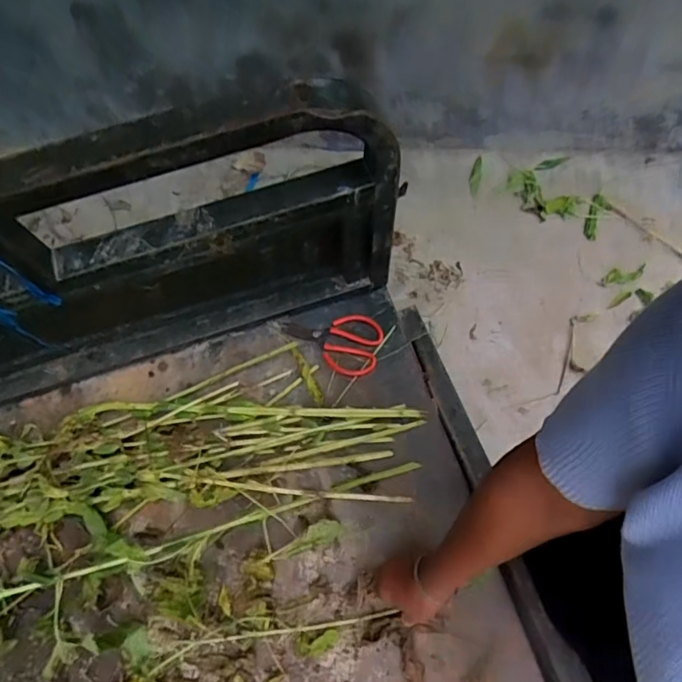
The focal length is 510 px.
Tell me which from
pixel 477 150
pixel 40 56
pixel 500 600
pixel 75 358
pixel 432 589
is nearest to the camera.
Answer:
pixel 432 589

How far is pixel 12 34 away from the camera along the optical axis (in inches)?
50.82

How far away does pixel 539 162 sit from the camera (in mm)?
1663

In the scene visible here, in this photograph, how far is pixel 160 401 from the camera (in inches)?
30.10

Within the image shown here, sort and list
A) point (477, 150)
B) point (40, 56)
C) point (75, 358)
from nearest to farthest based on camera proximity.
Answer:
point (75, 358)
point (40, 56)
point (477, 150)

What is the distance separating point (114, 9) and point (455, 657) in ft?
4.775

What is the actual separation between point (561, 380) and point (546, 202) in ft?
1.806

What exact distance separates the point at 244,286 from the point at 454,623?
55.3 cm

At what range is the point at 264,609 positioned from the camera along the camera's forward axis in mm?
682

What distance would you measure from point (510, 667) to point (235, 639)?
1.171 feet

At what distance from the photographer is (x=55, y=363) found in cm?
77.8

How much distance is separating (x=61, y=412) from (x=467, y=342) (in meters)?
0.971

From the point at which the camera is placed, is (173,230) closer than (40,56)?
Yes

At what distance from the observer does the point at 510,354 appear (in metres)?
1.376

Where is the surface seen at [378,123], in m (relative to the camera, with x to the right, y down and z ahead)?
(0.035, -0.205, 0.484)

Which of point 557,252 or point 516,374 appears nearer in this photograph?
point 516,374

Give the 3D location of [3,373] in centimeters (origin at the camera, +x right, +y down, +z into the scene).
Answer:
(-49.7, 4.8, 75.7)

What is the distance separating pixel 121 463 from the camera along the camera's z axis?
697mm

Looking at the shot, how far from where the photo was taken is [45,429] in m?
0.785

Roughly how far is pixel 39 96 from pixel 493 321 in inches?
55.83

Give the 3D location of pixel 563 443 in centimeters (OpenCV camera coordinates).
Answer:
(15.4, 7.1, 35.6)

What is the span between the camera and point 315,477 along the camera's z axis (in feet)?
2.449

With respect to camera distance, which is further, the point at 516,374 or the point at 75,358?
the point at 516,374
